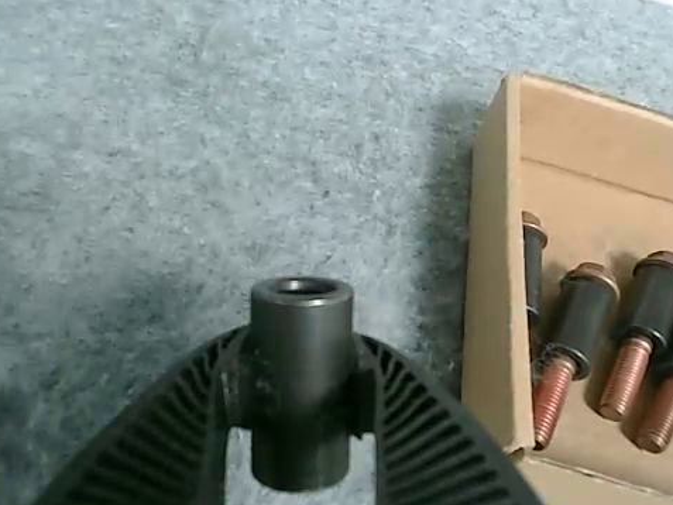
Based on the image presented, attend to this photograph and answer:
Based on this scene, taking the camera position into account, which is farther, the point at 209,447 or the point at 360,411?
the point at 360,411

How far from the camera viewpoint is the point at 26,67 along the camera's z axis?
9.31 inches

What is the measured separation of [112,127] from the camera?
231 mm

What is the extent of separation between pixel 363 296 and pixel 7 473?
4.48 inches

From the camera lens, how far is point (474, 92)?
0.297 metres

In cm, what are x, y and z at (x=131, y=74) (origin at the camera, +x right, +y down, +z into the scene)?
(-8.1, -7.0, 24.8)

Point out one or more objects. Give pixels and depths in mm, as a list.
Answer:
- dark sleeve [302,415]: 114 mm
- cardboard box [500,240]: 203 mm

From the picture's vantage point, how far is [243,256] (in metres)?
0.214

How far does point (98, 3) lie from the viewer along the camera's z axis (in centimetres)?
26.6

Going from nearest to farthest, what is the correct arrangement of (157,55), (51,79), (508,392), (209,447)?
(209,447) < (508,392) < (51,79) < (157,55)

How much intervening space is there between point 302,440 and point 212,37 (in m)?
0.208

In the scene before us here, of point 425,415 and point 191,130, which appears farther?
point 191,130

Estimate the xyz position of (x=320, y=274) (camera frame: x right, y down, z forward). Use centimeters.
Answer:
(-0.5, 0.7, 21.7)

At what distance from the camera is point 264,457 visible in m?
0.117

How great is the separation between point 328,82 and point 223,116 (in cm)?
5.3

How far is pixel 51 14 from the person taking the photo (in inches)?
10.05

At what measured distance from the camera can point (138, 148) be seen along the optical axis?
228 mm

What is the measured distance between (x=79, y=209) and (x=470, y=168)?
0.504 ft
